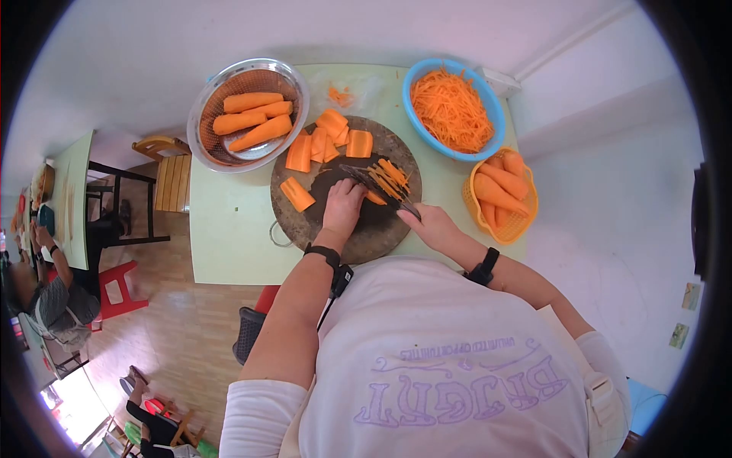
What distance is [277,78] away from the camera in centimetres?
47.7

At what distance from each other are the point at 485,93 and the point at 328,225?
539 mm

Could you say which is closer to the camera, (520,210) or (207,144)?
(207,144)

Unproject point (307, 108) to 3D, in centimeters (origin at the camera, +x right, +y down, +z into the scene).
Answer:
(-9.8, -23.8, 44.6)

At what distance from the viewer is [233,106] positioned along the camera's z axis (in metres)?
0.481

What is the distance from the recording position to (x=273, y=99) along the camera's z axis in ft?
1.679

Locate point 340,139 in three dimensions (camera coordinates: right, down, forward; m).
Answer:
(-0.028, -0.184, 0.499)

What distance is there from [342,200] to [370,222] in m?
0.102

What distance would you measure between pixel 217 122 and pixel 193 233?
0.936 feet

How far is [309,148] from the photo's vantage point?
1.598 feet

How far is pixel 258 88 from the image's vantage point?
51.5 cm

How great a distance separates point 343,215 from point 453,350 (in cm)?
32.8

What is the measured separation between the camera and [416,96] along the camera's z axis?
1.639ft

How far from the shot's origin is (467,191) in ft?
1.733

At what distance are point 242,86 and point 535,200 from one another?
87.0 centimetres

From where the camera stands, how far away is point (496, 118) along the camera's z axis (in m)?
0.493

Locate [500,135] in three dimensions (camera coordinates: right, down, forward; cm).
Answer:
(38.6, -22.6, 49.3)

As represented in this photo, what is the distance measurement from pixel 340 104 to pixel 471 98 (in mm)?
337

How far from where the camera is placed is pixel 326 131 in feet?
1.617
